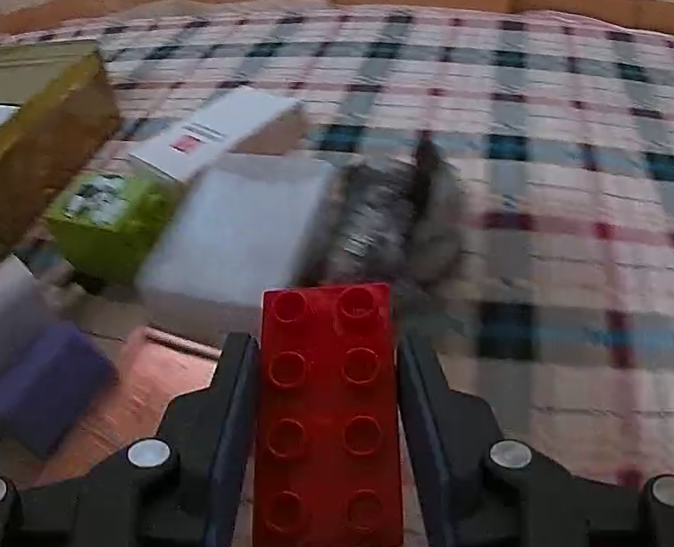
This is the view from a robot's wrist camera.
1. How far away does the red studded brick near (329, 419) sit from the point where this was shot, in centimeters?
11.1 cm
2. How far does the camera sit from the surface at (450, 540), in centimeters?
7.2 cm
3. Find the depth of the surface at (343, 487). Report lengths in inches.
4.1 in
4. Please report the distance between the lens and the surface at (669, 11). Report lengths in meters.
0.334 m
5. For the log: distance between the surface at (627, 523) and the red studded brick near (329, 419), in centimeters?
6.2 cm
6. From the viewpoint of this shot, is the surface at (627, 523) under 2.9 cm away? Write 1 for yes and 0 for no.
0
